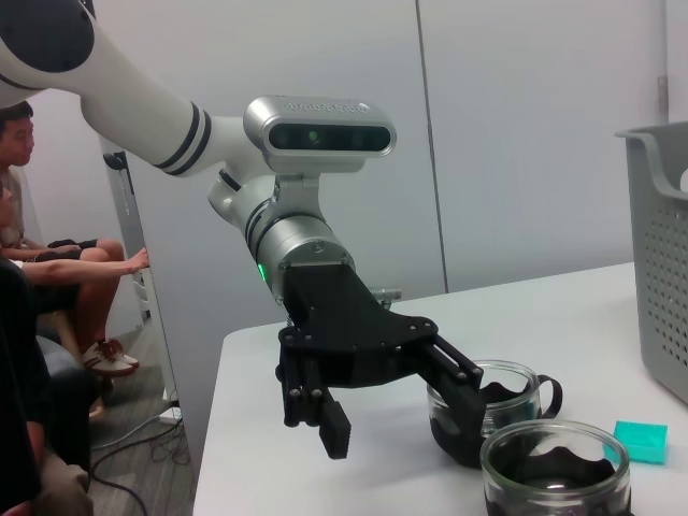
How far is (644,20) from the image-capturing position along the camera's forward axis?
826 millimetres

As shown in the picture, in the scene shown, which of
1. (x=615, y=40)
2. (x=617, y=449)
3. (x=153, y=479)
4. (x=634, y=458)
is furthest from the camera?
(x=153, y=479)

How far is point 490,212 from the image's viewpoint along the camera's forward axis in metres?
0.898

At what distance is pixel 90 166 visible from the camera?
2797 millimetres

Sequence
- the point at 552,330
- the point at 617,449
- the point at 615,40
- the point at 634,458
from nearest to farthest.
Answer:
the point at 617,449 < the point at 634,458 < the point at 552,330 < the point at 615,40

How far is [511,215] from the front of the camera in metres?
0.899

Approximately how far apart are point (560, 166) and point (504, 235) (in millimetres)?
118

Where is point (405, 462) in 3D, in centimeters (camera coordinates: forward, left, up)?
(46.9, -3.9, -14.5)

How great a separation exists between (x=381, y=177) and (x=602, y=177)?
0.978 feet

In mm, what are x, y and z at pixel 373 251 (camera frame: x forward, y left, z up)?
(912, -32, 14)

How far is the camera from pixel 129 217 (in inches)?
109.26

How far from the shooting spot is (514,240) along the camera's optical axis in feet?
2.981

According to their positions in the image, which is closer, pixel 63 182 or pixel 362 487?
pixel 362 487

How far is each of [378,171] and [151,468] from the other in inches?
62.91

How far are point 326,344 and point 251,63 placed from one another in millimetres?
566

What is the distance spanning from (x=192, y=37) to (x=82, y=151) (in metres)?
2.173

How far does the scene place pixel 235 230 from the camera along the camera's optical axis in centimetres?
89.7

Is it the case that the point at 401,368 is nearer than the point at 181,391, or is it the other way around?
the point at 401,368

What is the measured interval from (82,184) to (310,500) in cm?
266.6

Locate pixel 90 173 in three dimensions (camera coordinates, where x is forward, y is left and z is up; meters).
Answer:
(2.804, 1.110, 0.373)

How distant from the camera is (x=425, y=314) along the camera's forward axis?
2.543 feet

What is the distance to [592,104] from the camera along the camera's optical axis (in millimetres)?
858
